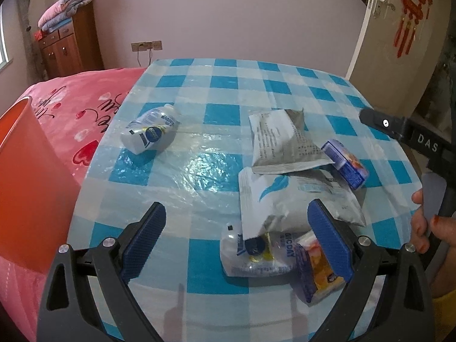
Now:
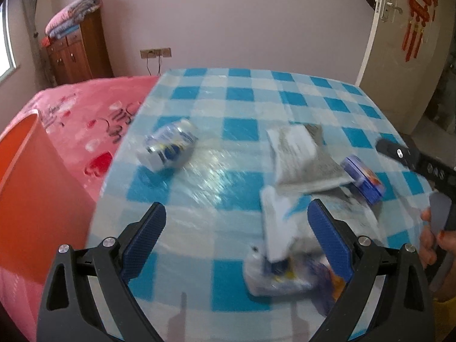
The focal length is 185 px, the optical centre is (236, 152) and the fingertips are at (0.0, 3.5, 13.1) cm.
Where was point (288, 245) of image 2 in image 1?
[264, 224]
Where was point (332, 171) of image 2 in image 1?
[311, 153]
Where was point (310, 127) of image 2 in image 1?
[291, 112]
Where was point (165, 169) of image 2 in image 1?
[147, 151]
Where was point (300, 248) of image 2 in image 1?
[276, 228]
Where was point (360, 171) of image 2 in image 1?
[341, 155]
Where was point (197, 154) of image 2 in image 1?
[179, 138]
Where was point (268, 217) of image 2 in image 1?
[244, 196]
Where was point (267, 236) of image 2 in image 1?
[242, 215]
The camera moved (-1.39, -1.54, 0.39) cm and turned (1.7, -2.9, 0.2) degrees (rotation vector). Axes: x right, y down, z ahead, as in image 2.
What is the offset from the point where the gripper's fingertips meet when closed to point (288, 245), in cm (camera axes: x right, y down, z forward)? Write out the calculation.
In image 1: (264, 224)
Lens distortion: too large to triangulate
Depth ≈ 13.7 cm
Right of the camera ≈ 4.4 cm
Down from the camera ≈ 7.8 cm
From the fingertips = (right, down, depth) - fingertips = (4.4, 7.8, 13.7) - (0.0, 3.5, 13.1) = (4.4, 4.3, 0.6) cm
Between the fingers? no
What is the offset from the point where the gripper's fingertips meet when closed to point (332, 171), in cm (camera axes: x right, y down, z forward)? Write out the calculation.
In image 1: (311, 153)
Lens distortion: too large to triangulate
Depth ≈ 19.2 cm
Right of the camera ≈ 11.1 cm
Down from the camera ≈ 2.2 cm
From the fingertips = (right, down, depth) - fingertips = (11.1, 2.2, 19.2) - (0.0, 3.5, 13.1) = (11.1, -1.3, 6.1) cm
Between the fingers? no
